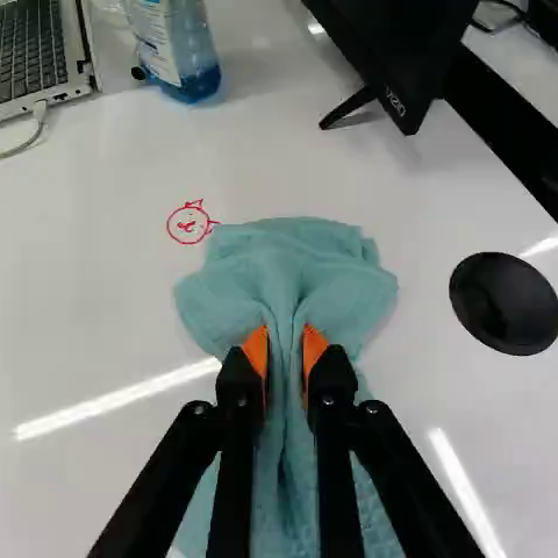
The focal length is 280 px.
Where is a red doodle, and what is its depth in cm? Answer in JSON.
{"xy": [191, 222], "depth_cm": 26.2}
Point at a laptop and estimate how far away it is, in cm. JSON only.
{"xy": [16, 52], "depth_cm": 35.0}
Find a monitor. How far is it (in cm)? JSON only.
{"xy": [393, 40], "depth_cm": 22.0}
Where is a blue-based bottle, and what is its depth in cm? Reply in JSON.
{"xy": [174, 49], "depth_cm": 27.0}
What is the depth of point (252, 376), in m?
0.131
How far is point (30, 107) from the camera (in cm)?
31.2
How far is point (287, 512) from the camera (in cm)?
14.9
